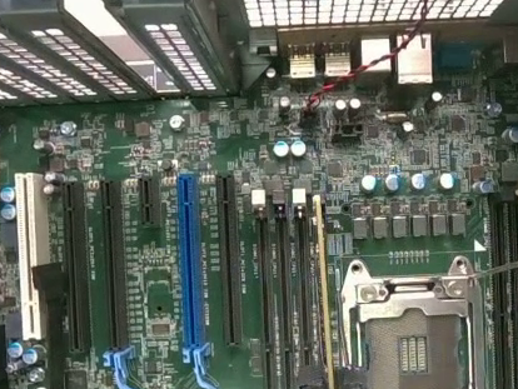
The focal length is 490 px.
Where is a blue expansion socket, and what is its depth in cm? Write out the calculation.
Pixel: (197, 348)
Opposite edges: (180, 174), (201, 387)
Size in the image = √((201 − 180)² + (387 − 174)²) = 214 px
Actual size ≈ 11.0 cm
Distance from the camera = focal length × actual size / size in the image = 490 × 11.0 / 214 = 25.2 cm
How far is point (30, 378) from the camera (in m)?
0.264
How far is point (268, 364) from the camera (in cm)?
26.3
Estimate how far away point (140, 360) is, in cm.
26.7
